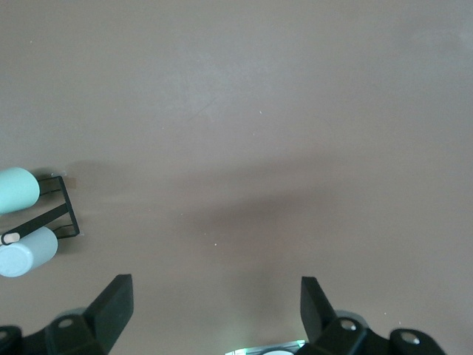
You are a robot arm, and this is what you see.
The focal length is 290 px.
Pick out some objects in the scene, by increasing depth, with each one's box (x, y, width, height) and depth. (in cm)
- light blue bottle: [0, 167, 40, 47], 46.6 cm
- light blue bottle: [0, 227, 58, 50], 47.3 cm
- black metal rack: [0, 176, 80, 70], 58.3 cm

